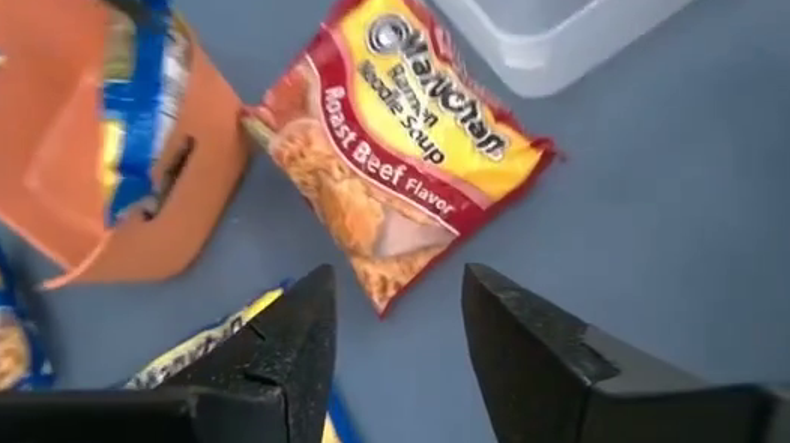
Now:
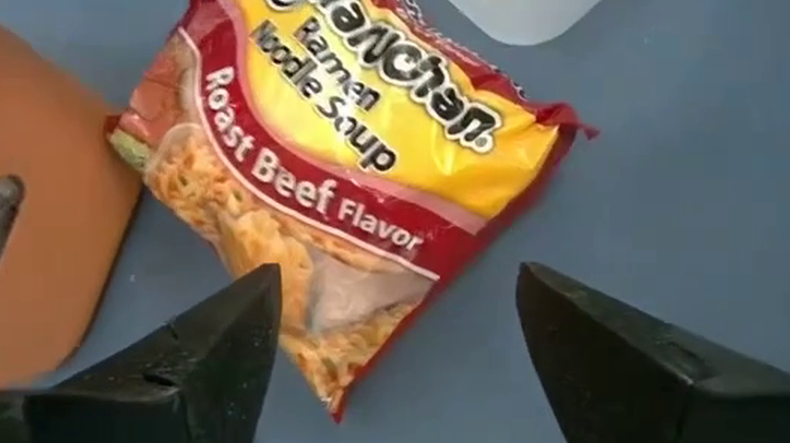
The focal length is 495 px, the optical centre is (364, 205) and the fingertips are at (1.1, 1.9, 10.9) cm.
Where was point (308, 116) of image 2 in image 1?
[393, 125]
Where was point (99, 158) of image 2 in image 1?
[234, 132]
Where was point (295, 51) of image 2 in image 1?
[387, 84]
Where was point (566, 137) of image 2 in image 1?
[547, 158]
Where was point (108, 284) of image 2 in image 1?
[221, 218]
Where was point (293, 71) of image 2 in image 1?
[385, 96]
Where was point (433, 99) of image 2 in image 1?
[469, 125]
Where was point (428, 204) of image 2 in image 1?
[460, 187]
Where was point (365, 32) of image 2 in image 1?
[431, 77]
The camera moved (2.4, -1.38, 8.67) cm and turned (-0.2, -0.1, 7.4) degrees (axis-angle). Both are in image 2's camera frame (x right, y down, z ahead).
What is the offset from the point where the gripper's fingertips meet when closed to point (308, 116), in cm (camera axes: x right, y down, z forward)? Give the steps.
Same point in image 1: (393, 125)
Lens distortion: small
With the camera's turn undone = (393, 125) rotated by (0.2, 0.1, -7.4) degrees = (383, 120)
Parallax in x = 383 − 308 = 75 px
Pixels from centre = 383 − 364 = 19 px
Depth = (focal length × move right − pixels from centre × move ahead) ÷ parallax = (495 × 2.4 − 19 × 8.67) ÷ 75 = (1188 − 164.73) ÷ 75 = 1023.27 ÷ 75 = 13.6 cm
Right of the camera = (x − centre x) × depth ÷ focal length = (308 − 364) × 13.6 ÷ 495 = -1.5 cm
Down from the camera = (y − centre y) × depth ÷ focal length = (116 − 205) × 13.6 ÷ 495 = -2.4 cm
Offset = (right, down, depth) − fingertips = (-1.5, -2.4, 13.6) − (1.1, 1.9, 10.9) = (-2.6, -4.3, 2.7) cm
Between the fingers? no
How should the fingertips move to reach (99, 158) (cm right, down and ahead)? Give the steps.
Same point in image 1: (234, 132)
Lens distortion: small
With the camera's turn undone = (234, 132) rotated by (0.2, 0.1, -7.4) degrees = (226, 148)
Parallax in x = 226 − 99 = 127 px
Pixels from centre = 226 − 364 = -138 px
Depth = (focal length × move right − pixels from centre × move ahead) ÷ parallax = (495 × 2.4 − (-138) × 8.67) ÷ 127 = (1188 − (-1196.46)) ÷ 127 = 2384.46 ÷ 127 = 18.8 cm
Right of the camera = (x − centre x) × depth ÷ focal length = (99 − 364) × 18.8 ÷ 495 = -10.1 cm
Down from the camera = (y − centre y) × depth ÷ focal length = (158 − 205) × 18.8 ÷ 495 = -1.8 cm
Offset = (right, down, depth) − fingertips = (-10.1, -1.8, 18.8) − (1.1, 1.9, 10.9) = (-11.2, -3.7, 7.9) cm
Between the fingers? no
